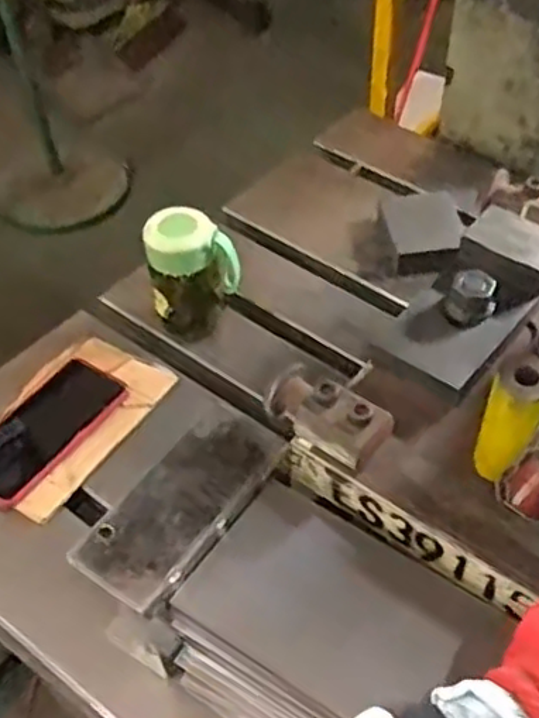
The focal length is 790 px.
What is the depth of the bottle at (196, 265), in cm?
79.7
